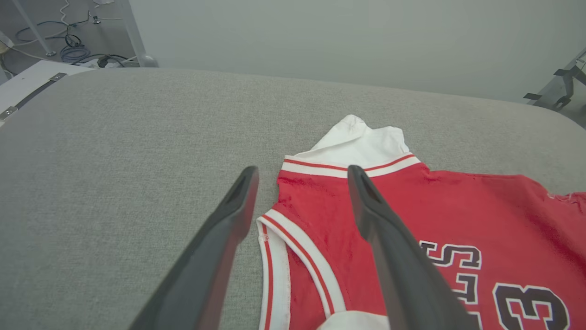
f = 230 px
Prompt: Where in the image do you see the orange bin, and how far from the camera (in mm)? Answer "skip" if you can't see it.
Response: skip

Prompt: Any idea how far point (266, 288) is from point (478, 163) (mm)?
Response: 319 millimeters

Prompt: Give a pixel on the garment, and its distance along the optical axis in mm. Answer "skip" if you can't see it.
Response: (461, 216), 245 millimeters

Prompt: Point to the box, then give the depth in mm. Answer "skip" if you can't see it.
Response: skip

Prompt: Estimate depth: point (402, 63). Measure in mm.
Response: 599 millimeters

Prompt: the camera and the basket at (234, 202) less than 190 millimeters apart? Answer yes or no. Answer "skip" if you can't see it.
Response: skip

